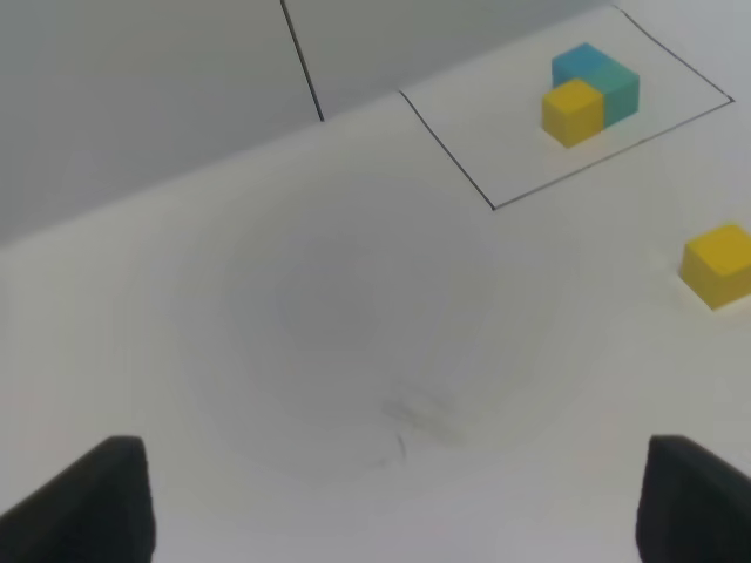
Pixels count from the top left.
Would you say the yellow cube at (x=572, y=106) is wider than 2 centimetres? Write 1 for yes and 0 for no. 1
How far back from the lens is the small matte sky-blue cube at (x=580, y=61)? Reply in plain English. The depth is 61.2 centimetres.
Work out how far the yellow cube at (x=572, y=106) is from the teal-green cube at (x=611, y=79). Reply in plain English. Roughly 4.7 centimetres.
